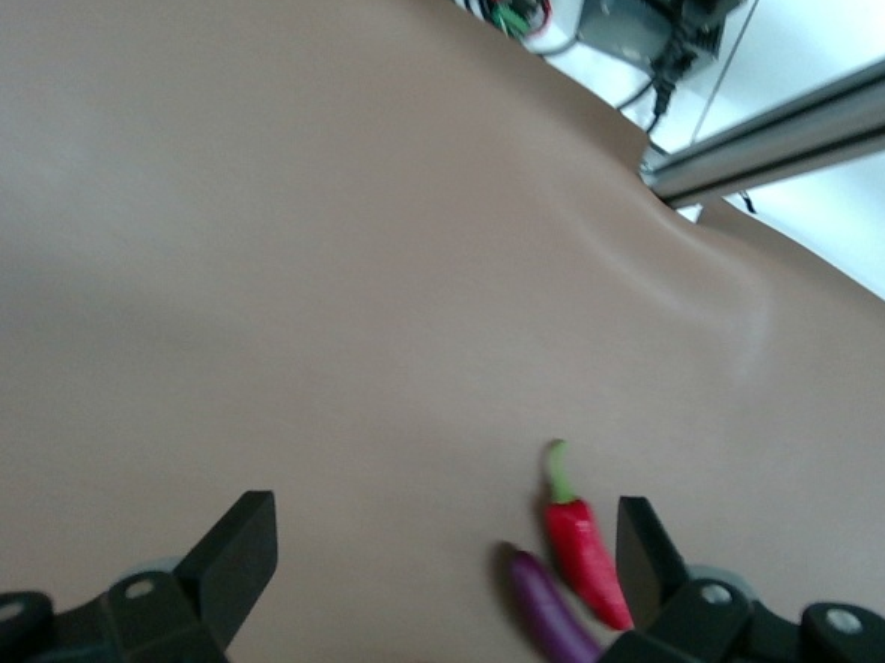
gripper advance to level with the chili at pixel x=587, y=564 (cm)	29.9
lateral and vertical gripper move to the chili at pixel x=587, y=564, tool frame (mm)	96 right, 175 down
